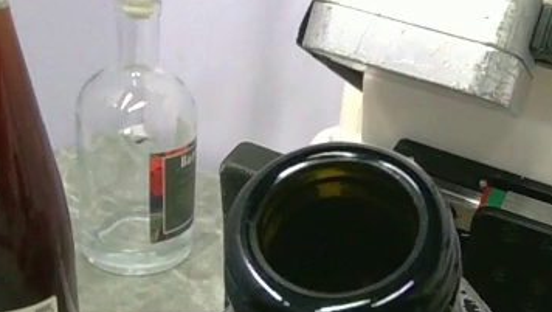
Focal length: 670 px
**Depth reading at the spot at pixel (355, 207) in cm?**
roughly 9.5 cm

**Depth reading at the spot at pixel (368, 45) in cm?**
roughly 12.5 cm

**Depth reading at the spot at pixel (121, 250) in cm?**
roughly 57.5 cm

